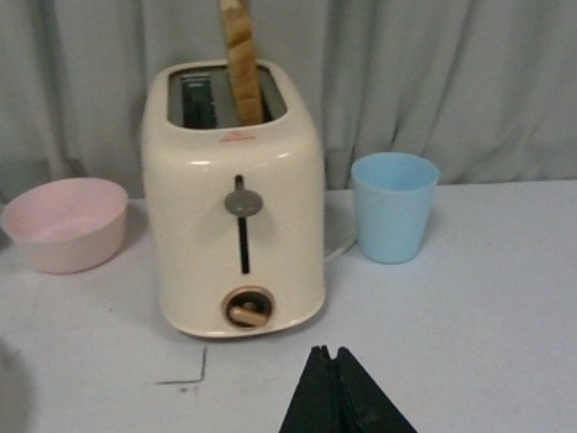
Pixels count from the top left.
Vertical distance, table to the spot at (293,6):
21.4 centimetres.
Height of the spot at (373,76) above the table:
14.7 centimetres.
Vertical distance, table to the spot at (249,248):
9.0 centimetres.
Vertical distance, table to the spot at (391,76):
14.8 centimetres.
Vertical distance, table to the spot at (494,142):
6.6 centimetres.
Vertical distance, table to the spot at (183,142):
15.8 centimetres.
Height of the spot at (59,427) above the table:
0.0 centimetres.
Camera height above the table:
31.7 centimetres.
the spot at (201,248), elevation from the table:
9.0 centimetres.
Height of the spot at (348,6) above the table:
20.9 centimetres.
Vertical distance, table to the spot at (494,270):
0.0 centimetres.
